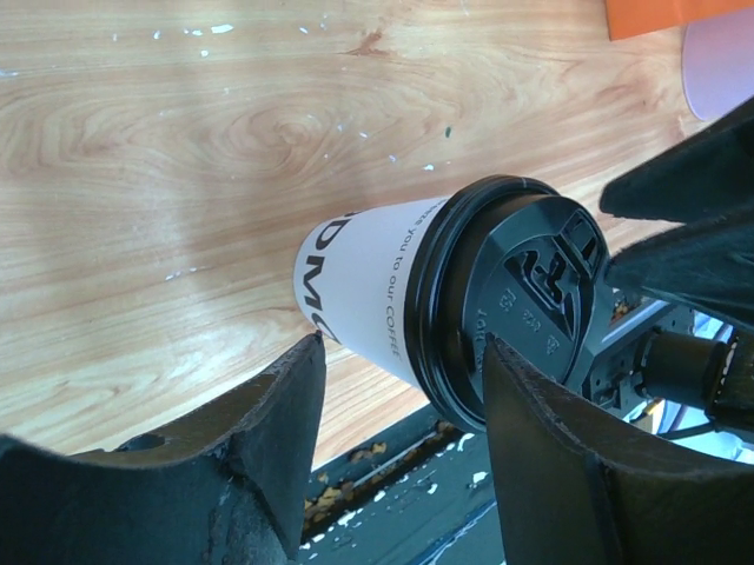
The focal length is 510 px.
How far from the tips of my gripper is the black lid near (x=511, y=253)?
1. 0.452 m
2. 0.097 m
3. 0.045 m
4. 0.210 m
3
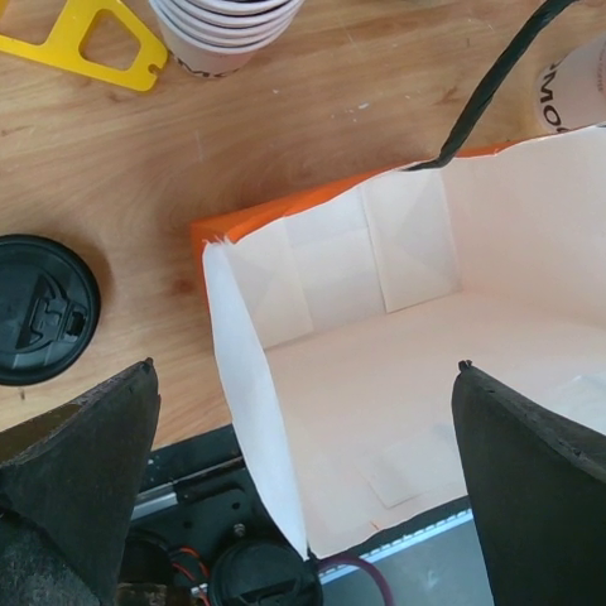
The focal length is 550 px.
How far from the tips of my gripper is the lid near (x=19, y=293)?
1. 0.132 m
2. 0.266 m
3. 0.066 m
2
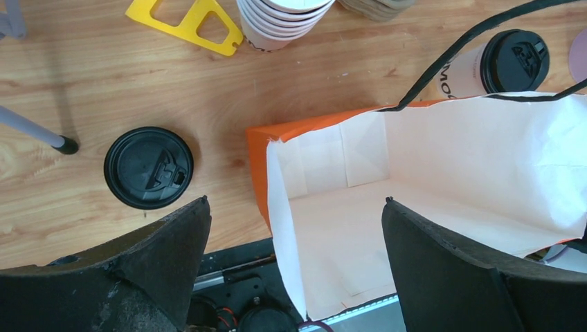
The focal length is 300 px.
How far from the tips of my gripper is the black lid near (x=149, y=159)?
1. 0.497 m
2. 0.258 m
2
